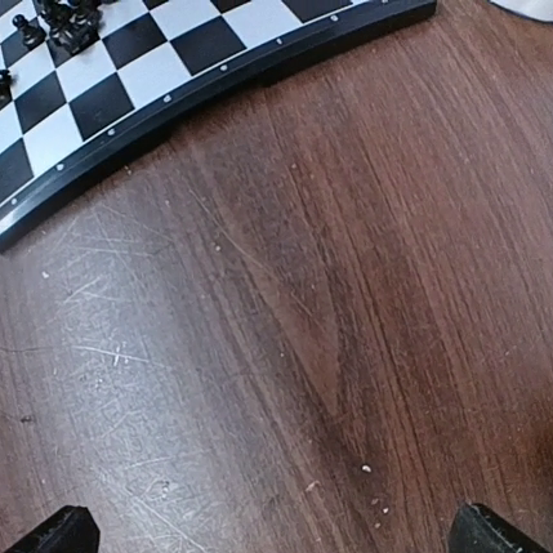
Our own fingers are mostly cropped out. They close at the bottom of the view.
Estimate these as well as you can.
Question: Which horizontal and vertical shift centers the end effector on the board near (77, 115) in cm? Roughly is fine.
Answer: For the TCP to aim directly at the board near (77, 115), the required in-plane correction is 10 centimetres left and 10 centimetres up.

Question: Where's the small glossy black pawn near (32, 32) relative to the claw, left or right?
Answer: Measured against the claw, the small glossy black pawn near (32, 32) lies left.

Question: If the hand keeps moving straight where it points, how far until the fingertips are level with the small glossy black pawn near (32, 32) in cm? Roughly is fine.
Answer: Looking down the gripper's axis, the fingertips are behind the small glossy black pawn near (32, 32) by 20 centimetres.

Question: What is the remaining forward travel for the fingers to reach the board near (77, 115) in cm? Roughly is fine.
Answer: Counting only the direction the gripper points, the board near (77, 115) is ahead of the jaw tips by 16 centimetres.

